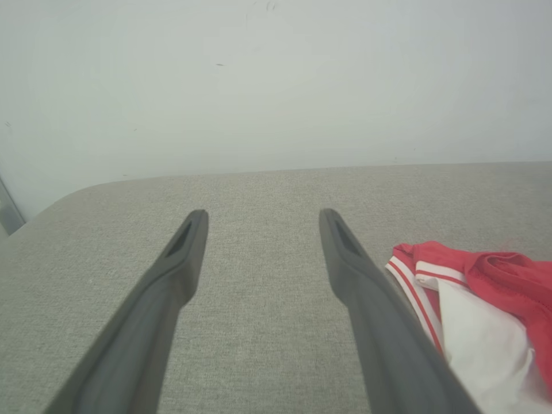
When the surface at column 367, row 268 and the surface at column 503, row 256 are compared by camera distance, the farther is the surface at column 503, row 256.
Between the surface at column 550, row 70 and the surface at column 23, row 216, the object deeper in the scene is the surface at column 23, row 216.
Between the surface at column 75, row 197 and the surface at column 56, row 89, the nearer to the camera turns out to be the surface at column 75, row 197.
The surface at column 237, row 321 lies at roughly 22.9 centimeters from the camera.
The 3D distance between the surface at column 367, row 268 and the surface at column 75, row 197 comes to 53.3 centimeters.
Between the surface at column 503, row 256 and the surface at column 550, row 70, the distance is 58.6 centimeters.
